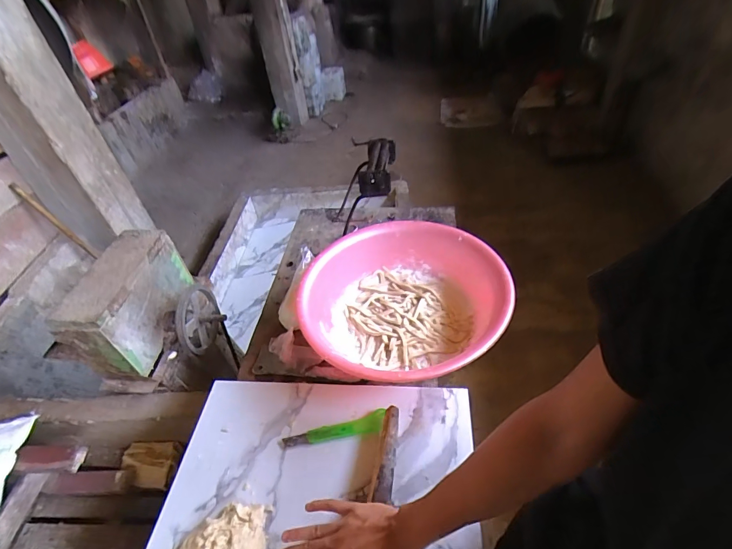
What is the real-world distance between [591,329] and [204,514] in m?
1.77

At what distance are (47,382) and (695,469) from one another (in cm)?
196.1

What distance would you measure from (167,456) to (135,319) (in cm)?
39.3

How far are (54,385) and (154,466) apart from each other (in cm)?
85.7

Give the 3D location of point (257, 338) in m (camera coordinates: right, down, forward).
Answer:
(-0.248, 0.147, 0.878)

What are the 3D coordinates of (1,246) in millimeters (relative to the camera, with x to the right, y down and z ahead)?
(-1406, -108, 1477)

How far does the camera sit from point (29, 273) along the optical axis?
1.56m

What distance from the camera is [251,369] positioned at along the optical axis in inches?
31.51

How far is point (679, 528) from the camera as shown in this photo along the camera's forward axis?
24.6 centimetres

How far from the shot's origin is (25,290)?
1.51 meters

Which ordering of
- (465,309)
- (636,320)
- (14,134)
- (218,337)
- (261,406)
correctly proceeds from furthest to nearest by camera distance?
(14,134)
(218,337)
(465,309)
(261,406)
(636,320)

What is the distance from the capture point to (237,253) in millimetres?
2375

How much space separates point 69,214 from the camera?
1674 mm

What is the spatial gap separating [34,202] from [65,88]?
19.40 inches

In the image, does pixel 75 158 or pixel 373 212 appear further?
pixel 75 158

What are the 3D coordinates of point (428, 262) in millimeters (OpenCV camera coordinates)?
(155, -29, 945)

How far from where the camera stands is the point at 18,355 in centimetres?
141.8

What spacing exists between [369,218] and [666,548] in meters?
1.00

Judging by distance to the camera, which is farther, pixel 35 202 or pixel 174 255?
pixel 35 202

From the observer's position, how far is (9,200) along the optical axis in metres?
1.52

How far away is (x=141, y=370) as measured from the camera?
3.284 ft

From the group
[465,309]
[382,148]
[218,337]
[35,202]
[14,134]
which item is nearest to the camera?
[465,309]

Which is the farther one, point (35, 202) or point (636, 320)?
point (35, 202)
